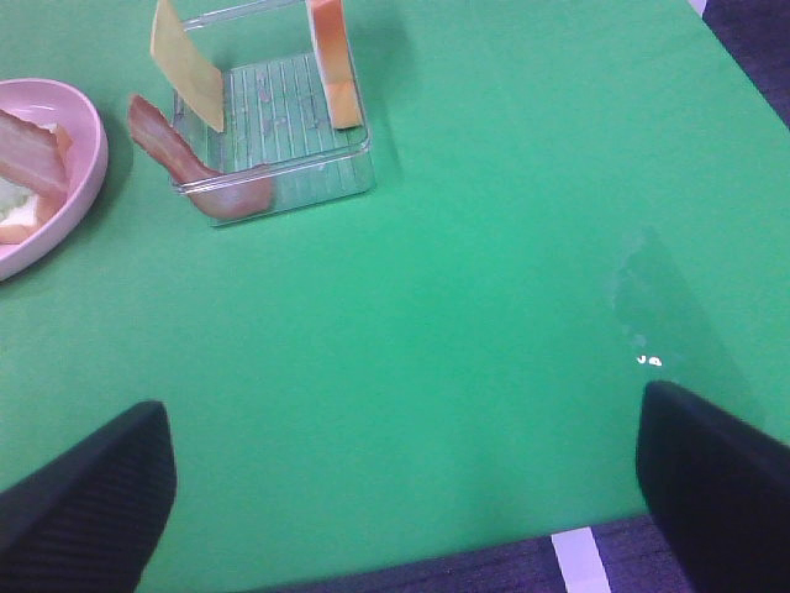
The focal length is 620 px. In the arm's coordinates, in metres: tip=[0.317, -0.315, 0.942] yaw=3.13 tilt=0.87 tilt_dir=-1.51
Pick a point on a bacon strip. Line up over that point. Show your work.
Bacon strip: pixel (31, 163)
Where the gripper would land: (421, 544)
Offset right in the image ≈ -0.277 m
Offset up in the image ≈ 0.257 m
Image right, in the arm's axes = (cos(yaw), sin(yaw)) = (cos(3.13), sin(3.13)) = (-1.000, 0.012)
Image up, in the arm's axes = (-sin(yaw), cos(yaw)) = (-0.012, -1.000)
Move = offset right × image right + offset up × image up = -0.277 × (-1.000, 0.012) + 0.257 × (-0.012, -1.000) = (0.274, -0.260) m
Target = tip + move = (0.317, -0.315) + (0.274, -0.260) = (0.591, -0.575) m
Distance to move = √(0.274² + (-0.260)²) = 0.378 m
Lined up before moving (within 0.02 m)? 0.378 ≥ 0.02, so no
